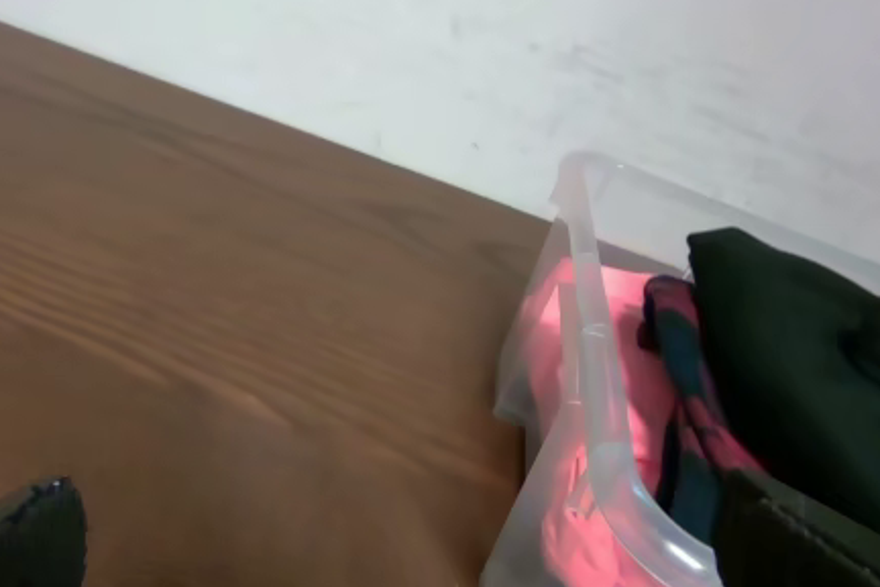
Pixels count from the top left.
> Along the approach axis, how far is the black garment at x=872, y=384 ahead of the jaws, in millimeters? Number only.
140
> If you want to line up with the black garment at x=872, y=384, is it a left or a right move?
right
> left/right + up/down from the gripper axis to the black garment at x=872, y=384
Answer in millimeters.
right: 191; down: 79
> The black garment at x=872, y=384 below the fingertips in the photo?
no
